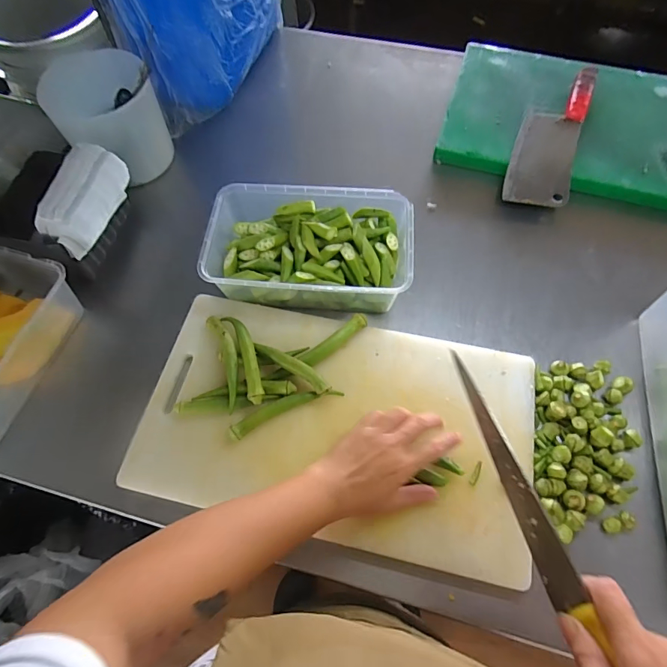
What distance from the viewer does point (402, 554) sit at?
0.429 meters

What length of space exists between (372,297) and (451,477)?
0.235 m

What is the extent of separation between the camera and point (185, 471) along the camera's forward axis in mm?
449

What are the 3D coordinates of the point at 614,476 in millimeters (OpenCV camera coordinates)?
(303, 154, 458)

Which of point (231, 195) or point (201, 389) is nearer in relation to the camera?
point (201, 389)

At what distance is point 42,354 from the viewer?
0.516 meters

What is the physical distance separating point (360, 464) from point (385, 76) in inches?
28.17

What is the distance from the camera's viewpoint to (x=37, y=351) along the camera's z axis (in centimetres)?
50.6

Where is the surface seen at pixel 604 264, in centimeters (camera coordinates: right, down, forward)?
(37.2, -9.4, 58.4)

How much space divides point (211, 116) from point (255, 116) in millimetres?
79

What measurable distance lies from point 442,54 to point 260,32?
1.153ft

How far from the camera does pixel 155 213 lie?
0.679 meters

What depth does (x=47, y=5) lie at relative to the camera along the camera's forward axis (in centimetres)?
84.7

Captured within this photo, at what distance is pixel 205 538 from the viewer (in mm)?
323

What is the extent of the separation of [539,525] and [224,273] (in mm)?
437

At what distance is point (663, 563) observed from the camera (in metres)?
0.433

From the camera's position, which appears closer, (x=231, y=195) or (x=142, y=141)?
(x=231, y=195)

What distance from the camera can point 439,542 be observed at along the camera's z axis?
43.0 cm

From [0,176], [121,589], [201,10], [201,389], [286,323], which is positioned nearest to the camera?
[121,589]

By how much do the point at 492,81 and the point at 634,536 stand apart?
0.721 m

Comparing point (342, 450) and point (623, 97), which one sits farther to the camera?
point (623, 97)

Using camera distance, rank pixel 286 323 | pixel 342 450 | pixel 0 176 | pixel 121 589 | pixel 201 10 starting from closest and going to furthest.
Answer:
pixel 121 589, pixel 342 450, pixel 286 323, pixel 201 10, pixel 0 176

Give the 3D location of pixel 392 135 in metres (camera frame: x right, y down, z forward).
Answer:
(0.103, -0.347, 0.746)
